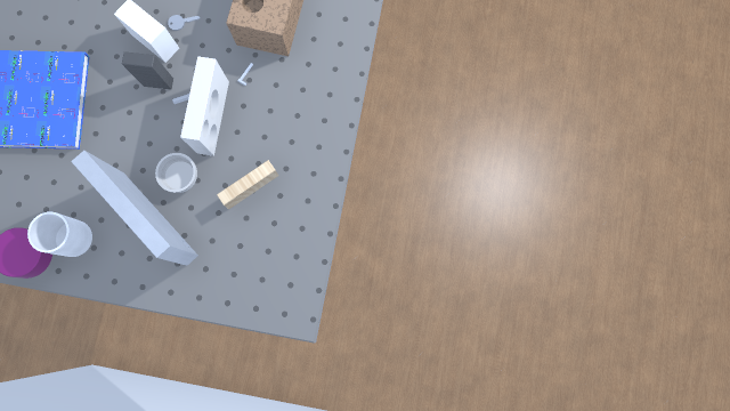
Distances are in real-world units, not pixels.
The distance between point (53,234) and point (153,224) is 192 millimeters.
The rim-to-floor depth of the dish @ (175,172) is 20 millimeters.
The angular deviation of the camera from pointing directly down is 10 degrees.
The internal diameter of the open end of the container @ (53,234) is 46 millimeters.
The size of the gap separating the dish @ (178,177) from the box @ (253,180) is 40 millimeters.
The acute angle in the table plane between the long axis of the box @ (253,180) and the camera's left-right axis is 35 degrees.
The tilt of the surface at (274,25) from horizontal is 0 degrees.
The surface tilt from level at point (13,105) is 0 degrees.
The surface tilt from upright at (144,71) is 1 degree.
